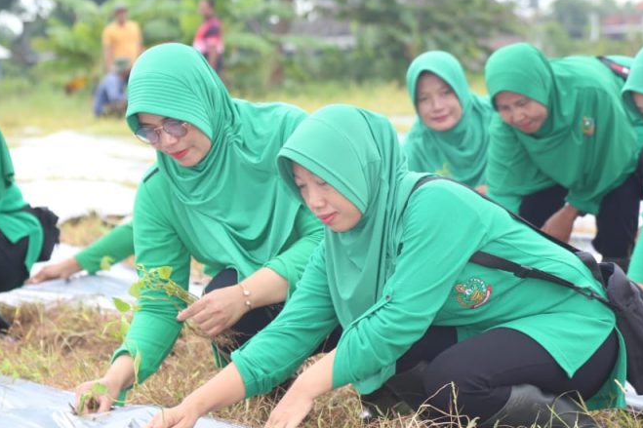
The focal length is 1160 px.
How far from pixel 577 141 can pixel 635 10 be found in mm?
37980

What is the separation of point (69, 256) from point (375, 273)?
2.33 m

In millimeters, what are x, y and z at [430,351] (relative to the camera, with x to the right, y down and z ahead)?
(236, 297, 2501)

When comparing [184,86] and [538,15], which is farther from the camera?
[538,15]

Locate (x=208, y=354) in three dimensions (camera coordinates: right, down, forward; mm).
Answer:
(-311, 387, 3212)

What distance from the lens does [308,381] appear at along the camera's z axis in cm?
226

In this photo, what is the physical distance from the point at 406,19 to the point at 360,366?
1324 cm

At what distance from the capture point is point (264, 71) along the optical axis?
14.2m

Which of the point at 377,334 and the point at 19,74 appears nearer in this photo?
the point at 377,334

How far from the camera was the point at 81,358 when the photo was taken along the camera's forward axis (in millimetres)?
3325

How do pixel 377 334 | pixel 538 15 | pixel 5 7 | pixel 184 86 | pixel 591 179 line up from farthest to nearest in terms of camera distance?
pixel 5 7
pixel 538 15
pixel 591 179
pixel 184 86
pixel 377 334

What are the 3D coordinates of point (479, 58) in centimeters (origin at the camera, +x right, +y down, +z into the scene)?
(212, -208, 1558)

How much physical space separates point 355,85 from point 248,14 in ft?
6.04

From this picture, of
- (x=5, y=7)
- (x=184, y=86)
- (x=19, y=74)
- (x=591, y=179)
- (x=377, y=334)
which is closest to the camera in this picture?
(x=377, y=334)

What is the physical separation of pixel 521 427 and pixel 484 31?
13656 mm

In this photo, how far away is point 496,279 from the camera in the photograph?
2348 millimetres

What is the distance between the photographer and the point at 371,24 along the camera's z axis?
50.7ft

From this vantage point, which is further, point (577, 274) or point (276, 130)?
point (276, 130)

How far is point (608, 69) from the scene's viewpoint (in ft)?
13.5

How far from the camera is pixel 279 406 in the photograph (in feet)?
7.47

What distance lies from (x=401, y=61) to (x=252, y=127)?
12.6 m

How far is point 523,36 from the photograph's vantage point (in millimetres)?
16348

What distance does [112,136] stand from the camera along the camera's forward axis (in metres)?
9.75
